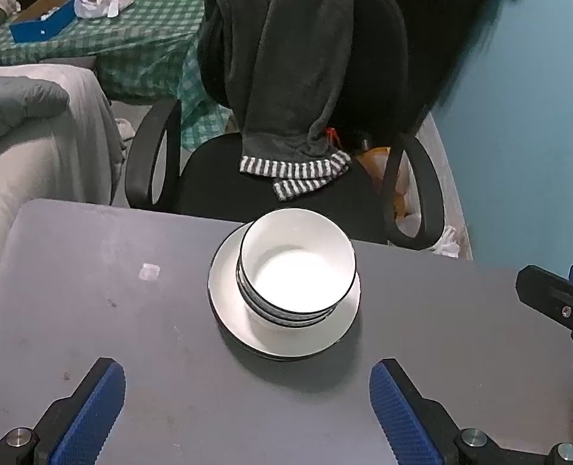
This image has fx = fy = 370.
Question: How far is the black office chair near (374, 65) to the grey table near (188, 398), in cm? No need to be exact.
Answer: Approximately 70 cm.

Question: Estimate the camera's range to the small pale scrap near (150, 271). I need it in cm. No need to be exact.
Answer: The small pale scrap near (150, 271) sits about 42 cm away.

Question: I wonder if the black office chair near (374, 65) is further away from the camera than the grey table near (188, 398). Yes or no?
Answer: yes

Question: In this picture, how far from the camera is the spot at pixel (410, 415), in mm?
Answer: Around 92 mm.

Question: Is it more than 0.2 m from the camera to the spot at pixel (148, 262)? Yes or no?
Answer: yes

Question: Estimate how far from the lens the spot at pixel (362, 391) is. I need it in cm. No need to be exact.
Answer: The spot at pixel (362, 391) sits about 40 cm away.

